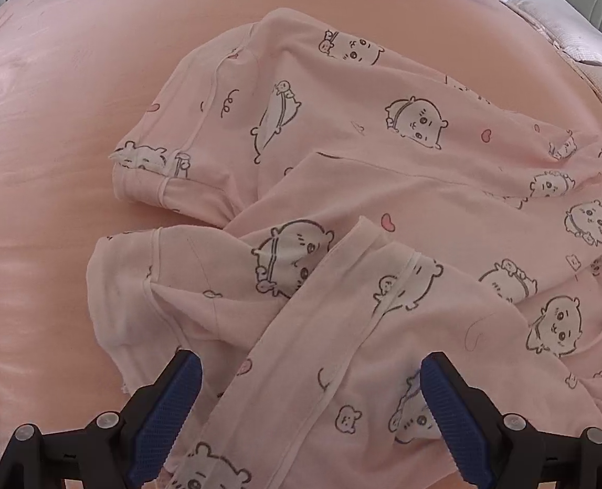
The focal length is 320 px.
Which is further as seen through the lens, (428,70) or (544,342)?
(428,70)

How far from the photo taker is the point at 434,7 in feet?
1.191

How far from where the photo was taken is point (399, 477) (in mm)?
102

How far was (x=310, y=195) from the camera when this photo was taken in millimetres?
142

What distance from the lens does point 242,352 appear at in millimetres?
123

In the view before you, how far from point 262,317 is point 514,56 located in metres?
0.482

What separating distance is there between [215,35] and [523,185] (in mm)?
291

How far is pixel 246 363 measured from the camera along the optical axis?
0.114 meters

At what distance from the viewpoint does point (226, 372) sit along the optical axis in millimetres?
123

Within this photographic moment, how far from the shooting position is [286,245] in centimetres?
13.5

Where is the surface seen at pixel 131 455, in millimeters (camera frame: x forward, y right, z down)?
(58, -42, 50)

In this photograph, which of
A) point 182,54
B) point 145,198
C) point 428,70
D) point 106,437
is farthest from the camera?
point 182,54

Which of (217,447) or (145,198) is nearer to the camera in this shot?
(217,447)

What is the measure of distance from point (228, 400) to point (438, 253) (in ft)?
0.380

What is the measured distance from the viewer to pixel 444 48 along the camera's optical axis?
29.1 centimetres

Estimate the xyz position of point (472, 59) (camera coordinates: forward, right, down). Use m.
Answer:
(0.290, 0.193, -0.218)

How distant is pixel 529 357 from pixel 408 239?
88 mm

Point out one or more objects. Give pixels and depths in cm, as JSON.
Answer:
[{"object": "pants", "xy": [366, 231], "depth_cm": 13.7}, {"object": "bed", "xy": [52, 116], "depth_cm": 20.0}]
